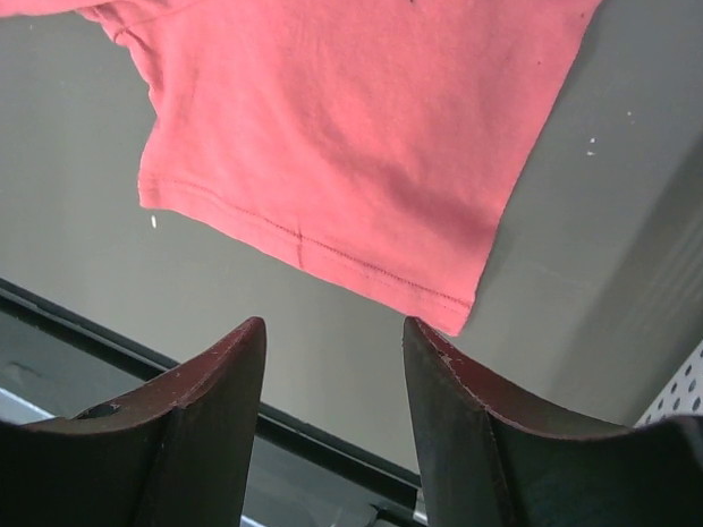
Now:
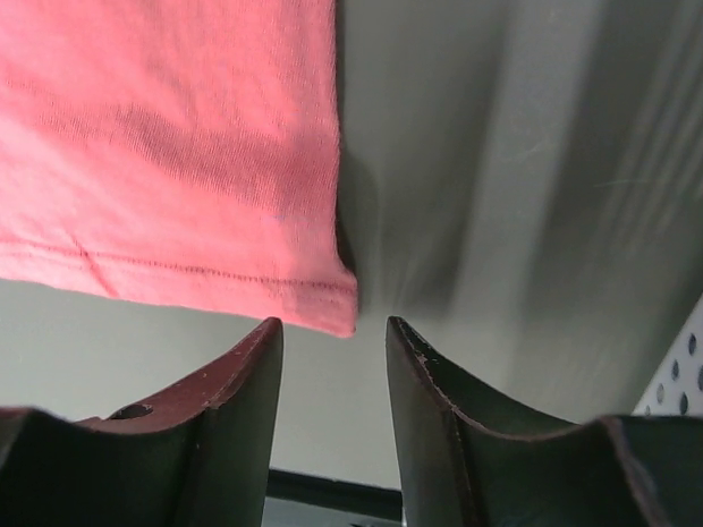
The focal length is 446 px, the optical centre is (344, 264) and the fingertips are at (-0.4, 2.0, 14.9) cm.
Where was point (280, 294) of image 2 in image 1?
[420, 297]
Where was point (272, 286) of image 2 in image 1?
[417, 290]
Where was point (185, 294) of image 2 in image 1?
[352, 280]
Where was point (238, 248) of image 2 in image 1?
[407, 260]
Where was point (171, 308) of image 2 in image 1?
[336, 287]
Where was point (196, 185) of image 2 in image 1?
[412, 217]
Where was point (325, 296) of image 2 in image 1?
[449, 306]
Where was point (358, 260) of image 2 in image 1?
[482, 289]
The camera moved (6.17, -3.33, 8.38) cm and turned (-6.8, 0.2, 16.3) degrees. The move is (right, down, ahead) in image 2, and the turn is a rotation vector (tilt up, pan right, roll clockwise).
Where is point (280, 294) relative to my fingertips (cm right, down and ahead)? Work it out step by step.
Same point in image 1: (420, 297)
Lens distortion: small
Without the rotation = (420, 297) rotated by (6.8, -0.2, -16.3) degrees = (417, 222)
Shift in x = 417 - 280 = 137 px
Pixels from centre = 417 - 344 = 73 px
Depth = (focal length * move right - pixels from centre * move ahead) / shift = (446 * 6.17 - 73 * 8.38) / 137 = (2751.82 - 611.74) / 137 = 2140.08 / 137 = 15.6 cm
Right of the camera = (x - centre x) * depth / focal length = (280 - 344) * 15.6 / 446 = -2.2 cm
Down from the camera = (y - centre y) * depth / focal length = (294 - 264) * 15.6 / 446 = 1.0 cm
Offset = (right, down, depth) - fingertips = (-2.2, 1.0, 15.6) - (-0.4, 2.0, 14.9) = (-1.8, -1.0, 0.7) cm
Between the fingers? maybe
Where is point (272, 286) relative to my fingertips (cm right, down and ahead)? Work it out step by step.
Same point in image 1: (417, 290)
Lens distortion: small
Without the rotation = (417, 290) rotated by (6.8, -0.2, -16.3) degrees = (413, 216)
Shift in x = 413 - 272 = 141 px
Pixels from centre = 413 - 344 = 69 px
Depth = (focal length * move right - pixels from centre * move ahead) / shift = (446 * 6.17 - 69 * 8.38) / 141 = (2751.82 - 578.22) / 141 = 2173.6 / 141 = 15.4 cm
Right of the camera = (x - centre x) * depth / focal length = (272 - 344) * 15.4 / 446 = -2.5 cm
Down from the camera = (y - centre y) * depth / focal length = (286 - 264) * 15.4 / 446 = 0.8 cm
Offset = (right, down, depth) - fingertips = (-2.5, 0.8, 15.4) - (-0.4, 2.0, 14.9) = (-2.1, -1.2, 0.5) cm
Between the fingers? maybe
